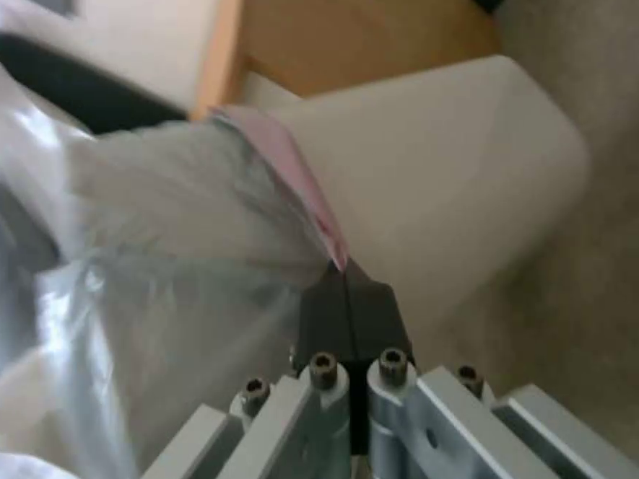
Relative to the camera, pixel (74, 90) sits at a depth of 70 centimeters.
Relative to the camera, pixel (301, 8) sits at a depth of 35 centimeters.
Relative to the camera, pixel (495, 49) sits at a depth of 58 centimeters.
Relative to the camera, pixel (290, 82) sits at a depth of 32 centimeters.
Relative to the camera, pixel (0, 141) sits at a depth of 64 centimeters.
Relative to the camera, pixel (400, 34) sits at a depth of 44 centimeters.
